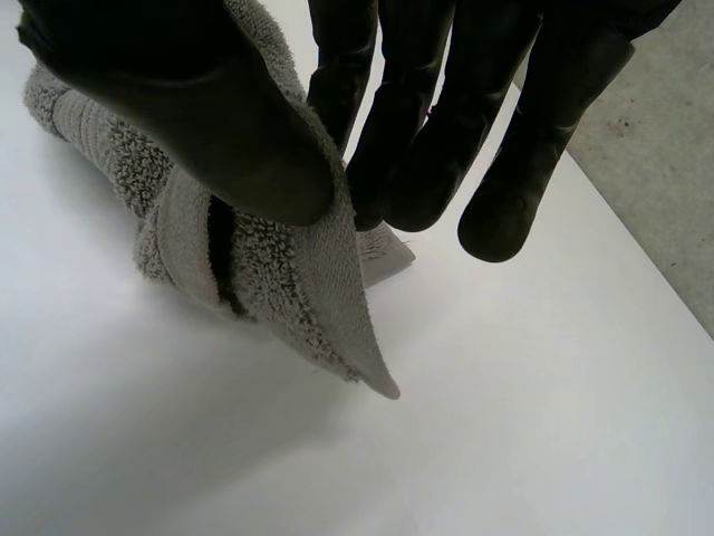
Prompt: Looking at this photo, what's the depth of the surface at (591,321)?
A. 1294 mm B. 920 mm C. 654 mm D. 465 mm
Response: D

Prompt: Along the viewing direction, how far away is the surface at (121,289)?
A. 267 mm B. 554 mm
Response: A

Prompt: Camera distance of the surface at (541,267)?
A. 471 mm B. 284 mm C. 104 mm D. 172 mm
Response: A

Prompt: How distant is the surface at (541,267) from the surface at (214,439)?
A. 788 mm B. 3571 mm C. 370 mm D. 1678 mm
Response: C

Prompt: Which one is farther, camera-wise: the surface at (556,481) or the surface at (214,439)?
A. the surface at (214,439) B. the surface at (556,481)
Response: B

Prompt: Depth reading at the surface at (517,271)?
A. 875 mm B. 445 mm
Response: B

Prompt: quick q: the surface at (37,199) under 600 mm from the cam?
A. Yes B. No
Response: A

